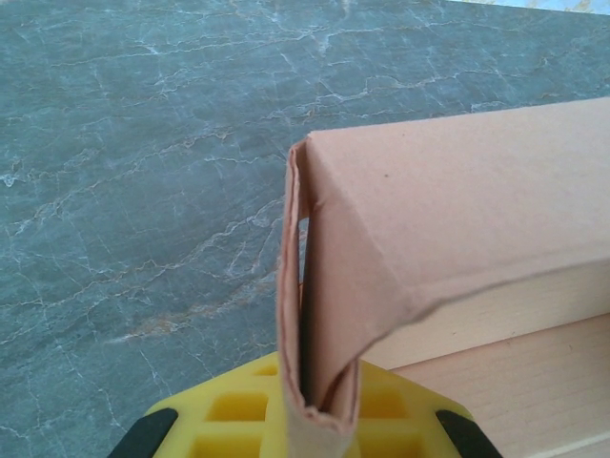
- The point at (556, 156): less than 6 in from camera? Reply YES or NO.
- YES.
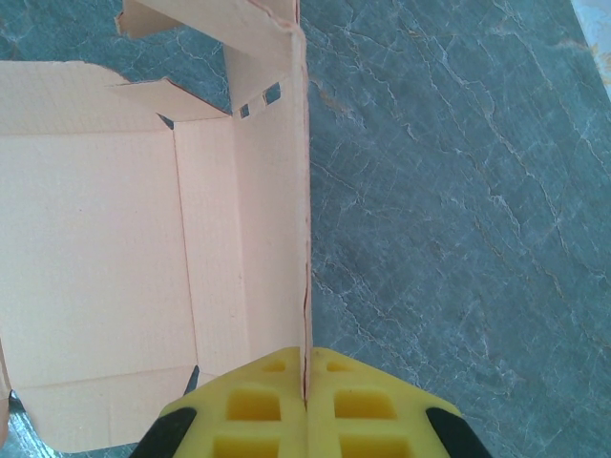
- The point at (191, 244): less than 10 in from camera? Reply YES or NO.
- YES.
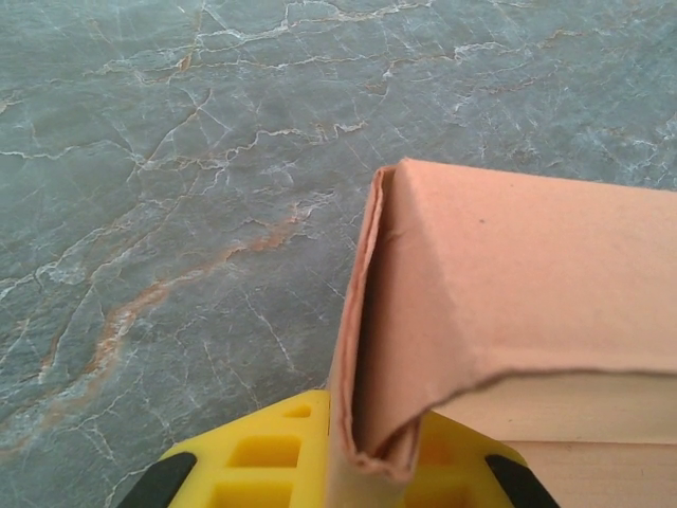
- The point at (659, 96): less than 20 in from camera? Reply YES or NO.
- YES.
